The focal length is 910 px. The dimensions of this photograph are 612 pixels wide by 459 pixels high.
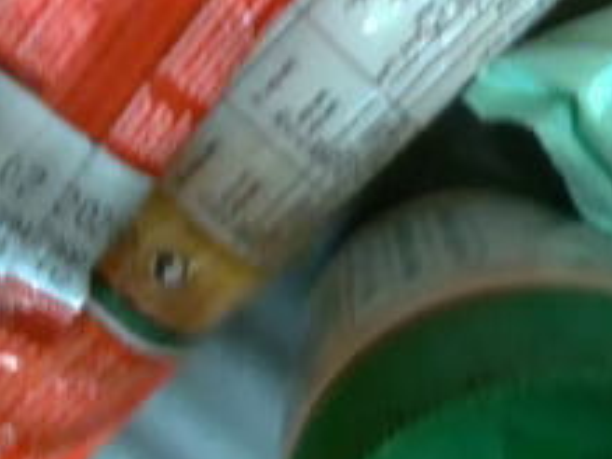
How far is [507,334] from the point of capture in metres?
0.10

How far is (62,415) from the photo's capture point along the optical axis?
0.15m

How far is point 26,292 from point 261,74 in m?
0.04

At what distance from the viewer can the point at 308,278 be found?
171mm

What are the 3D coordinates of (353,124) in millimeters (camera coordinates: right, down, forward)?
(8, -15, 137)

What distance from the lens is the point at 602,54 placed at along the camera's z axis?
0.13 m

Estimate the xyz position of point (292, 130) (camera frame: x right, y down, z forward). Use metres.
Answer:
(-0.001, -0.014, 0.136)

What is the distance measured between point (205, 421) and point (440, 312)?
0.09 m

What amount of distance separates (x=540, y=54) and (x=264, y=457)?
0.313 ft

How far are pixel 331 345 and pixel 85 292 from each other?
37 millimetres

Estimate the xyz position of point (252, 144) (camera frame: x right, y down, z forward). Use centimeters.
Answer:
(-0.7, -1.2, 13.6)

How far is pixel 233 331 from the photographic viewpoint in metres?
0.17

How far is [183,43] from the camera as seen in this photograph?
12.1 cm

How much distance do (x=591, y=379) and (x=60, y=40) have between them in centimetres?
7.8

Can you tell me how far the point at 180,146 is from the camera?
0.421 feet

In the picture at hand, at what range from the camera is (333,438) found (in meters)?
0.10

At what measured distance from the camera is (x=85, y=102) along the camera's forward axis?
0.407ft

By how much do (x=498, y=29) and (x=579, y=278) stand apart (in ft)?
0.15
